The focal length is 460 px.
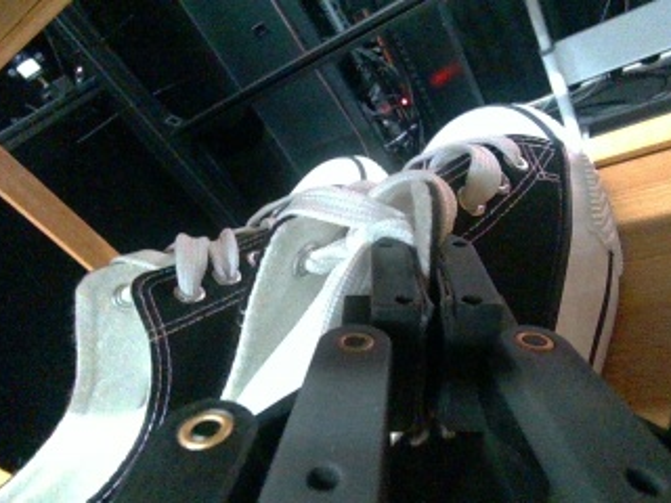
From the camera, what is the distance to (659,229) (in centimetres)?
15.1

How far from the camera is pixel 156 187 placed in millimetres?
1285

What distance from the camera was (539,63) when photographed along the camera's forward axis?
149.8 cm

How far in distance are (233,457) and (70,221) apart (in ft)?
0.962

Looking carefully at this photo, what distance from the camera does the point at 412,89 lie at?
1.526 meters

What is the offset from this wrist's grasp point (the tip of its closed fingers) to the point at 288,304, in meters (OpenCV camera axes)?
(-0.031, 0.006, 0.018)

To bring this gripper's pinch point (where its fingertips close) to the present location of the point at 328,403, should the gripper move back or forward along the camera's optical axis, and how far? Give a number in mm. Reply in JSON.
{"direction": "back", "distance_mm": 51}

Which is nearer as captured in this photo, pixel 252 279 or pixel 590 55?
pixel 252 279

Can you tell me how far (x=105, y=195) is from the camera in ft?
3.837

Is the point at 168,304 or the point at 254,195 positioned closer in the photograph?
the point at 168,304

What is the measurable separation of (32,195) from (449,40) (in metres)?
1.298

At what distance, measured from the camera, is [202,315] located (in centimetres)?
14.5

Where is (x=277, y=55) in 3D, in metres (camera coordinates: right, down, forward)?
(-0.161, -0.557, 1.306)

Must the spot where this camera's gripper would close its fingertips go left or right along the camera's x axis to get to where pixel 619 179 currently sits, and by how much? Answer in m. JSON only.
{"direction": "right", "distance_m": 0.098}

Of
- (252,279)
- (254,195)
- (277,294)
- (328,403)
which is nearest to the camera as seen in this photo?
(328,403)

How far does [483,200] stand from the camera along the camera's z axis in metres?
0.139

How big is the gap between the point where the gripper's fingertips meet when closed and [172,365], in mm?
70

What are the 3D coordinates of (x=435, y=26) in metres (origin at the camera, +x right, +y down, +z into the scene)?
(0.295, -0.666, 1.320)

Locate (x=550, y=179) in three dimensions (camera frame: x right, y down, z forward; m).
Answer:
(0.072, -0.024, 0.147)

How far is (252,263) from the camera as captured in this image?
6.30 inches

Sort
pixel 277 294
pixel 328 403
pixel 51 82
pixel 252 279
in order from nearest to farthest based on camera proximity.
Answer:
pixel 328 403 → pixel 277 294 → pixel 252 279 → pixel 51 82

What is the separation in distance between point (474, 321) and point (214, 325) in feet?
0.301

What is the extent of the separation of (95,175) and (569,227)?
4.043 feet

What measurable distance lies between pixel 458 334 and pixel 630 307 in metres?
0.098

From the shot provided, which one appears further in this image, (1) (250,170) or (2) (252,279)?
(1) (250,170)

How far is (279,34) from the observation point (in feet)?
4.195

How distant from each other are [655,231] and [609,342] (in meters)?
0.049
